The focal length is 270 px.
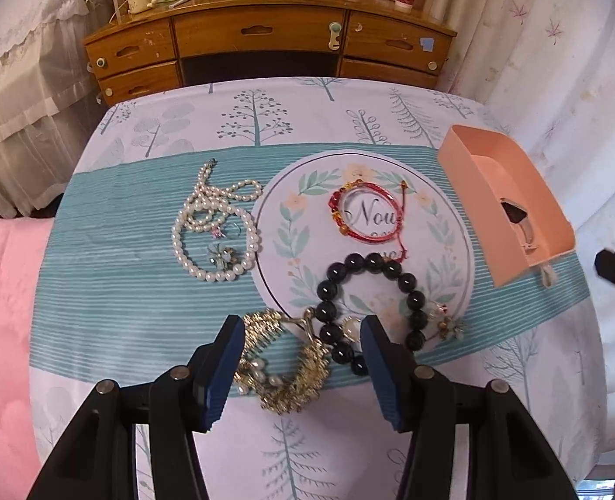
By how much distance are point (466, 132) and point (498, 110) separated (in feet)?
1.395

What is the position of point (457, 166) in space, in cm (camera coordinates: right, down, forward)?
(16.0, -8.7, 24.2)

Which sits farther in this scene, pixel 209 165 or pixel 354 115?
pixel 354 115

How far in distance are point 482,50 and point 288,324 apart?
0.834m

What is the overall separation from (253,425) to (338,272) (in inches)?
4.85

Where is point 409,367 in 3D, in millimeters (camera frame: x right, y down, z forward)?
(35, 40, 81)

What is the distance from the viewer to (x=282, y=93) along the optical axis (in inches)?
12.42

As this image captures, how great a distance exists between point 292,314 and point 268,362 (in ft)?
0.126

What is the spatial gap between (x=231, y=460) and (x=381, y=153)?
31.0cm

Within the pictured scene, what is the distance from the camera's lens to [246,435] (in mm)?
142

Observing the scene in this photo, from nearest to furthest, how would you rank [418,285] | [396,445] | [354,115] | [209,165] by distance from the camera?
1. [396,445]
2. [418,285]
3. [209,165]
4. [354,115]

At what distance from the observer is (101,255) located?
19.0 centimetres

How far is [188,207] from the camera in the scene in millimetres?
207

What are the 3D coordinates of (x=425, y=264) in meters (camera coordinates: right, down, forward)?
(0.100, 0.013, 0.211)

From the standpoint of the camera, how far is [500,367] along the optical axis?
0.559 ft

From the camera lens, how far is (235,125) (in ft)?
0.906

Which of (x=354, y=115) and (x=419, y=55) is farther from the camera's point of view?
(x=419, y=55)

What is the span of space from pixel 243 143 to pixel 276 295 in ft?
0.555

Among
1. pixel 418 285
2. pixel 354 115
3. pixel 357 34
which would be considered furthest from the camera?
pixel 357 34

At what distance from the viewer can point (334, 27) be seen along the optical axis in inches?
21.99

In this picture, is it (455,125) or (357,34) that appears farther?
(357,34)

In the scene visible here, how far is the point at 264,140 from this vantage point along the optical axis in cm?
26.6

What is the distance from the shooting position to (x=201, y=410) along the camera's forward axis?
6.5cm
